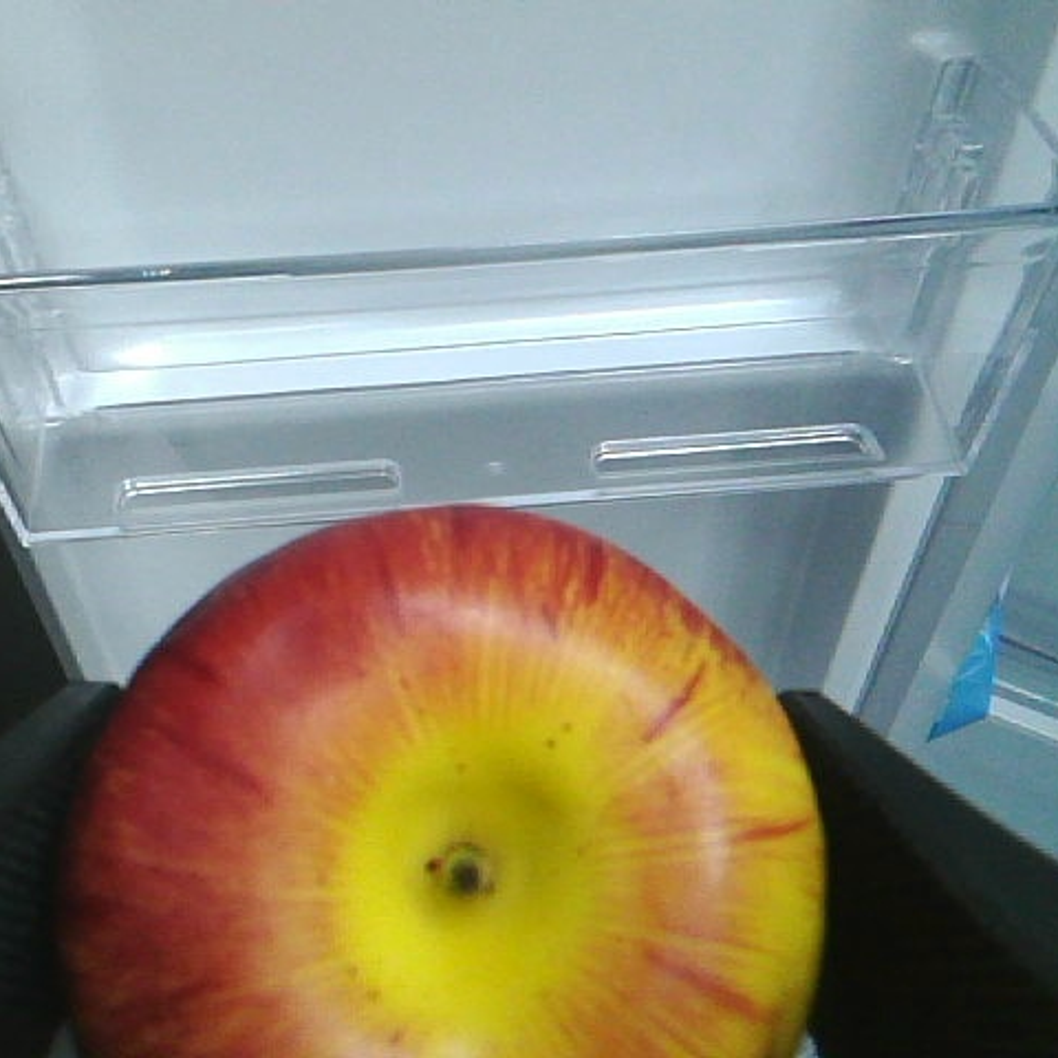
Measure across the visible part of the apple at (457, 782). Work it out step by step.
Real size ≈ 6.6 cm
Opposite edges: (84, 782), (810, 782)
Apparent size = 810 - 84 = 726 px
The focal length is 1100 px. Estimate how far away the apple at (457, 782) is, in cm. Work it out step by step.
Distance from the camera = focal length × real size / apparent size = 1100 × 6.6 / 726 = 10.0 cm
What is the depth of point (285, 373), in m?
0.340
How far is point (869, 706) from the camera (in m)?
0.541
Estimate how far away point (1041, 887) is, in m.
0.081
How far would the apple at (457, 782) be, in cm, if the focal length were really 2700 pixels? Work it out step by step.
Distance from the camera = focal length × real size / apparent size = 2700 × 6.6 / 726 = 24.5 cm
